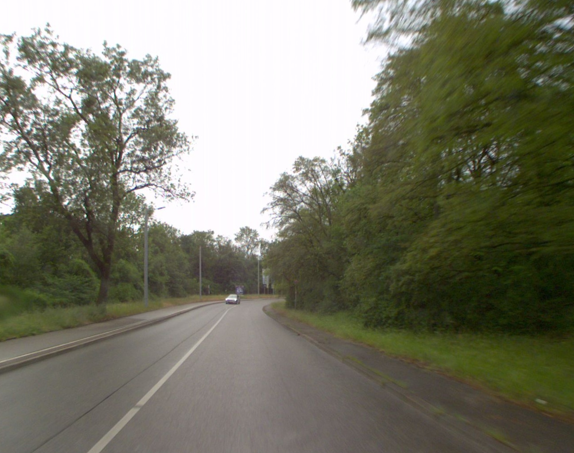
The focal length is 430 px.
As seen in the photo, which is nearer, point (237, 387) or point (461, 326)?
point (237, 387)

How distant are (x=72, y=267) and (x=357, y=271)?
26880mm

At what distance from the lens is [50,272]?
121 feet

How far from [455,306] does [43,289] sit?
28.5 m

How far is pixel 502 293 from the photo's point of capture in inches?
716

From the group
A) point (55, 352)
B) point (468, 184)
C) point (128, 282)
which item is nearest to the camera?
point (468, 184)

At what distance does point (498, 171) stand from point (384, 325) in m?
11.6

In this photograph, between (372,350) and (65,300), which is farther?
(65,300)

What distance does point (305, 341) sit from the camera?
15.3m

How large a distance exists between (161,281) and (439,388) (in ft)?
156

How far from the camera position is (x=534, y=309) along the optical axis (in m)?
15.7

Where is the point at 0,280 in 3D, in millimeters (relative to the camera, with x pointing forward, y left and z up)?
(27645, 19788, -3559)

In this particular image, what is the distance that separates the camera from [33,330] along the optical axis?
49.8 feet

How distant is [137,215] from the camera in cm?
5240

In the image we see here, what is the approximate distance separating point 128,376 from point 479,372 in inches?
252

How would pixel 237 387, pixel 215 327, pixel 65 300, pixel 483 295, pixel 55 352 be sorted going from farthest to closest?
pixel 65 300, pixel 215 327, pixel 483 295, pixel 55 352, pixel 237 387

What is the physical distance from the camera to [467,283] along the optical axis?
57.2ft

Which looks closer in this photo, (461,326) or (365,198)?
(461,326)

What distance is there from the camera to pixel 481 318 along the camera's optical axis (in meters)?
18.3

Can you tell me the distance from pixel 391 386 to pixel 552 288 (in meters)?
12.1

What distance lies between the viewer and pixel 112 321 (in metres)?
23.3

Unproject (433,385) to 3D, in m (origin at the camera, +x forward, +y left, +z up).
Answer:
(6.98, -2.34, -2.55)

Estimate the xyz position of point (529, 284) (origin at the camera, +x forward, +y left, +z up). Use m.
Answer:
(15.91, -8.29, -2.07)
